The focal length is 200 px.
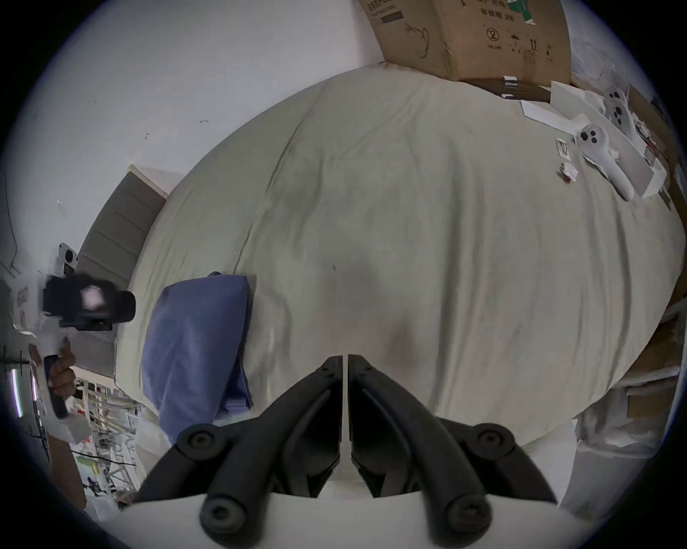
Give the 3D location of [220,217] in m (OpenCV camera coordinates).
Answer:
(-0.226, -0.105, 0.322)

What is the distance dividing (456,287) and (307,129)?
0.415m

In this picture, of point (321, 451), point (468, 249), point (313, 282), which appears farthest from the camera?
point (313, 282)

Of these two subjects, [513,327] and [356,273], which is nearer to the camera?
[513,327]

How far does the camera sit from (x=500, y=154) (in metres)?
0.162

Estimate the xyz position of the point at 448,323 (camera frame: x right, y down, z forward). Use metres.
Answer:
(0.073, 0.034, 0.127)

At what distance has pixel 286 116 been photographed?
484 mm

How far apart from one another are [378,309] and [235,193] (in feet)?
1.154

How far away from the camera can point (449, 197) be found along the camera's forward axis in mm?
165

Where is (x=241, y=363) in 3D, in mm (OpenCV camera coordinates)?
(-104, 91, 179)

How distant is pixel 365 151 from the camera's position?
0.240 m

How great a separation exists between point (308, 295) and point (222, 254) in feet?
0.580

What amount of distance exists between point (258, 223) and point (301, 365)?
195 mm

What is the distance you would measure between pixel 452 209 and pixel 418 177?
5.6 centimetres

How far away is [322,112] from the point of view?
0.378 metres

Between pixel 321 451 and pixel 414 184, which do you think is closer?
pixel 321 451

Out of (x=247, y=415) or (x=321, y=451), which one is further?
(x=247, y=415)

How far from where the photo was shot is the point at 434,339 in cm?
12.7

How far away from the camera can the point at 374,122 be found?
0.889ft

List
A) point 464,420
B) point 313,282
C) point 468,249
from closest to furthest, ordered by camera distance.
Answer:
1. point 464,420
2. point 468,249
3. point 313,282

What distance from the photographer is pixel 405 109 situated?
26.2 centimetres

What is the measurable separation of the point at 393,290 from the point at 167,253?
56.4cm

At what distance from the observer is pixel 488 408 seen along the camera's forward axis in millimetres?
92
